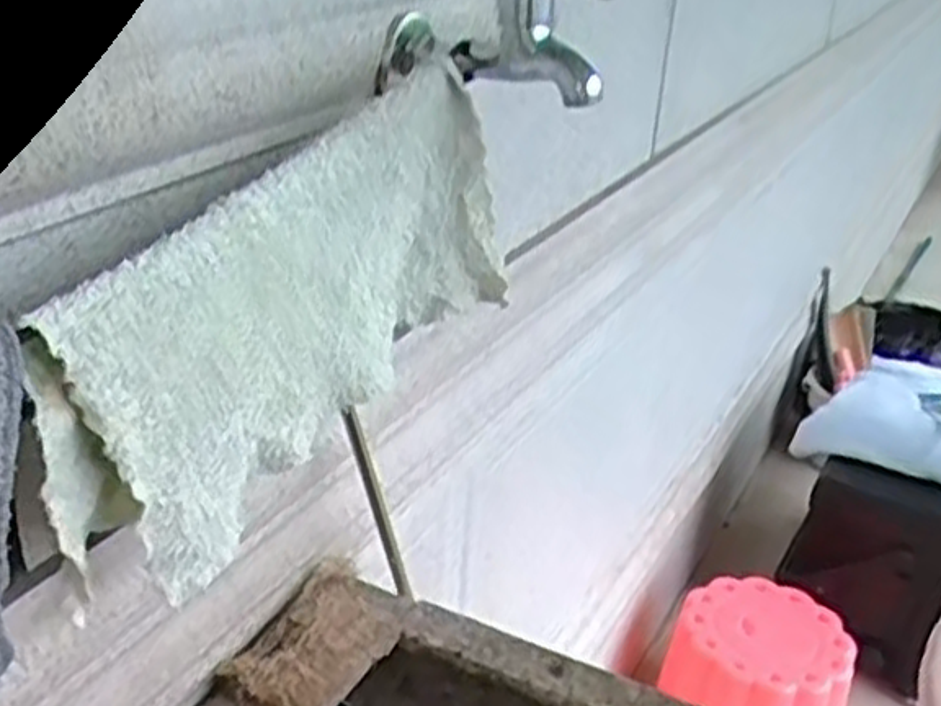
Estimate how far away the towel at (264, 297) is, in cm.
49.2
